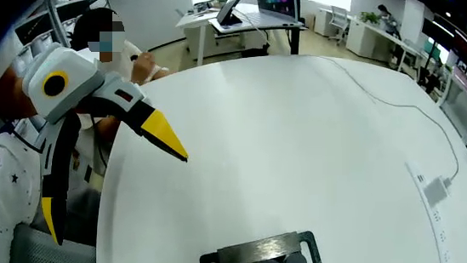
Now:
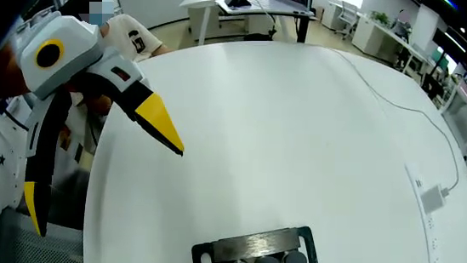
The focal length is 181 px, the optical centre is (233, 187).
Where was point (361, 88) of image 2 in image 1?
[357, 92]
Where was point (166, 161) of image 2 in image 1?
[172, 173]
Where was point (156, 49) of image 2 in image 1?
[157, 73]
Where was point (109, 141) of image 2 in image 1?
[118, 158]
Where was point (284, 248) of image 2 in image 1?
[286, 252]
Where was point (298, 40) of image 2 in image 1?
[292, 51]
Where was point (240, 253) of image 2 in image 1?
[244, 258]
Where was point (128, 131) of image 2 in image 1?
[135, 147]
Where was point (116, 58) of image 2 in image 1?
[118, 81]
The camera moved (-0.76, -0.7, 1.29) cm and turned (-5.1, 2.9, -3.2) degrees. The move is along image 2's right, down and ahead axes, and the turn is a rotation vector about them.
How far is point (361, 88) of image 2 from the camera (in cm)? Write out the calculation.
Same point in image 1: (357, 92)
Lens distortion: too large to triangulate
Depth by eye ≈ 30.5 cm
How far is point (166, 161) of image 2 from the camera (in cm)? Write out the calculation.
Same point in image 1: (172, 173)
Lens distortion: small
With the camera's turn undone = (172, 173) rotated by (5.1, -2.9, 3.2) degrees = (162, 152)
Disparity in y = 152 − 161 = -9 px, too small to triangulate
Depth by eye ≈ 23.7 cm
